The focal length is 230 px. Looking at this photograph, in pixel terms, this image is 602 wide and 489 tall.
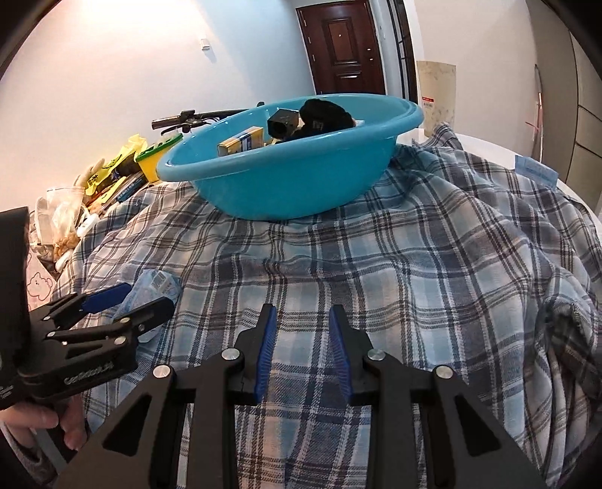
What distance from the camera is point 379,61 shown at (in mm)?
2631

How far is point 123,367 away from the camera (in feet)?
0.298

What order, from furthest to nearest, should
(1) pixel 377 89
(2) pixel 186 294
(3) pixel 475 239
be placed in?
1. (1) pixel 377 89
2. (2) pixel 186 294
3. (3) pixel 475 239

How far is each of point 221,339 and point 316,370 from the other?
0.249 feet

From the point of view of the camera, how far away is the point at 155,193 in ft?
1.319

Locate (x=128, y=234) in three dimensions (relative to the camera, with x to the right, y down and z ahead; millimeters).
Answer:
(-307, -30, 330)

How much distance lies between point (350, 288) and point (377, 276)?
0.023 meters

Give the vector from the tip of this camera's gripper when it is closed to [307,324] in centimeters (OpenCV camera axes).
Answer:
(0.4, 1.4, 2.6)

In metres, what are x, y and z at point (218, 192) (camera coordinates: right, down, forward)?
(-0.078, -0.056, 0.206)

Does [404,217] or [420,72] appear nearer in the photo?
[404,217]

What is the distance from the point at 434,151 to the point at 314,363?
0.326 metres

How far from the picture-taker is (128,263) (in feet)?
0.718

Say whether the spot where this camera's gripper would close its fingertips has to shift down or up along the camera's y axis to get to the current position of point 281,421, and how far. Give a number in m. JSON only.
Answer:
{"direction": "down", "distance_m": 0.062}

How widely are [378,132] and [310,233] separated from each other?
110 mm

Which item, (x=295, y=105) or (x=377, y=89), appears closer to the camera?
(x=295, y=105)

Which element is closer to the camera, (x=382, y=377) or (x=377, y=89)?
(x=382, y=377)

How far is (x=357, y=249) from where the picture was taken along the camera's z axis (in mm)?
195

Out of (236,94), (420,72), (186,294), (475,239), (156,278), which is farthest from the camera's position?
(236,94)

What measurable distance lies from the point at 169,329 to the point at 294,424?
0.133 meters

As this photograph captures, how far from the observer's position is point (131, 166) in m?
0.521

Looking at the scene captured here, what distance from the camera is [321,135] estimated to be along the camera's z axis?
14.3 cm

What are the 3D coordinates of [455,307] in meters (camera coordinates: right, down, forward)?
(0.112, 0.040, 0.136)

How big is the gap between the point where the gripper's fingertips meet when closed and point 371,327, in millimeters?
50

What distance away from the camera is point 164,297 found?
155mm

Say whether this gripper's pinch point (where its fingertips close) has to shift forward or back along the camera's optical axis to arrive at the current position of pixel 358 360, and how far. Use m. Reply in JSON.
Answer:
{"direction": "back", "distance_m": 0.054}

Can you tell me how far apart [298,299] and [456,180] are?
8.16 inches

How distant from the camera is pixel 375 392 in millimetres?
61
